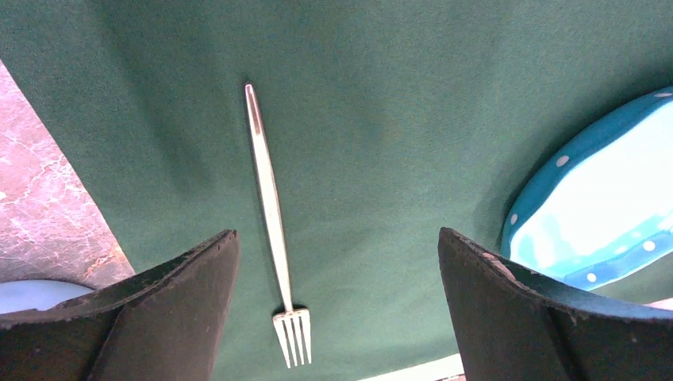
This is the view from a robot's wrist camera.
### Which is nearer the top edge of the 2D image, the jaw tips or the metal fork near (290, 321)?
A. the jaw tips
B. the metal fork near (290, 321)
A

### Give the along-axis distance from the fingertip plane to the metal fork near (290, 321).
0.7 cm

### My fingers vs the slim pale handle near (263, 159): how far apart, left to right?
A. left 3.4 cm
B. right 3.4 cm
A

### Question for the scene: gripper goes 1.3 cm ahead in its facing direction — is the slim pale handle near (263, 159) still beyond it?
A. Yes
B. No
A

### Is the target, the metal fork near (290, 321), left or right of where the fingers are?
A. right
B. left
B

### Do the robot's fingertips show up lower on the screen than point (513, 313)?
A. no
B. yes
A

